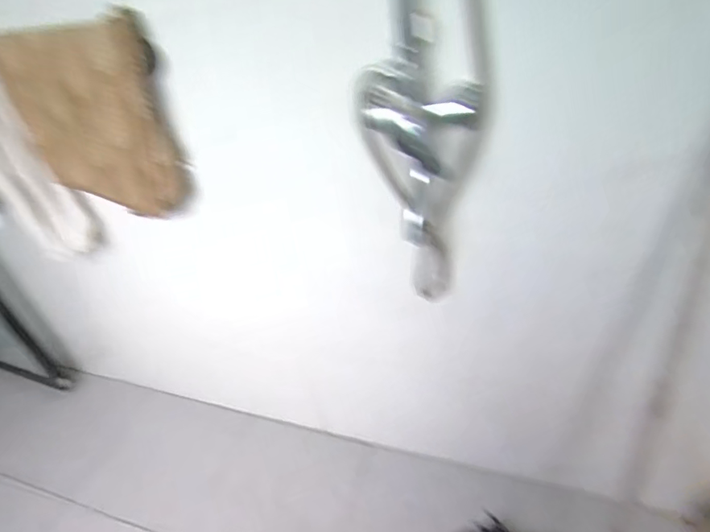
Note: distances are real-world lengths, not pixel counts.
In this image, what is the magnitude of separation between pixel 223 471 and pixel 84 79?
106.3 cm

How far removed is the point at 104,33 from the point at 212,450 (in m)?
1.148

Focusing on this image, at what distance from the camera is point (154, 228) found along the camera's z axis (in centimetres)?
141.4

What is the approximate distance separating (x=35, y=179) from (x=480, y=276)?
972 millimetres

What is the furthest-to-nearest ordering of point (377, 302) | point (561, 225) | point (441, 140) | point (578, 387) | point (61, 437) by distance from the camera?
point (61, 437)
point (377, 302)
point (578, 387)
point (561, 225)
point (441, 140)

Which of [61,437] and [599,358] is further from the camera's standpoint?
[61,437]

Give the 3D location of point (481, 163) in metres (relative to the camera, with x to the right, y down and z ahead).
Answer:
(0.249, -0.200, 0.962)

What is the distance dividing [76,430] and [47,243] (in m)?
0.851

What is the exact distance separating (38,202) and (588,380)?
120.9cm

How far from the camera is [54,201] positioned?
106.5cm

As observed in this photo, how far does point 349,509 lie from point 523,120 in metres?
1.009

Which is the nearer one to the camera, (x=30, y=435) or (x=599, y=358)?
(x=599, y=358)

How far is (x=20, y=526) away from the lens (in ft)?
4.392

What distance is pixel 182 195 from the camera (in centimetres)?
95.1

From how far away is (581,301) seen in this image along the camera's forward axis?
905 millimetres

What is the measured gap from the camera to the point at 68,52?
79.9 cm

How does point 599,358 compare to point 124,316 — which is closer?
point 599,358

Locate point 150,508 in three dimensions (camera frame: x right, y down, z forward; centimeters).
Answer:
(-56.8, 67.2, 136.0)

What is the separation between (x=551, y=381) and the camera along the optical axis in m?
1.053

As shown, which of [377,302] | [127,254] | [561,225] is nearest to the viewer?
[561,225]

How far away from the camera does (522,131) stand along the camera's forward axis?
34.34 inches

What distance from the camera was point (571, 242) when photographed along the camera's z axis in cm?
86.0

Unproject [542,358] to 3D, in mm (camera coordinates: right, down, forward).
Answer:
(401, 197, 1046)
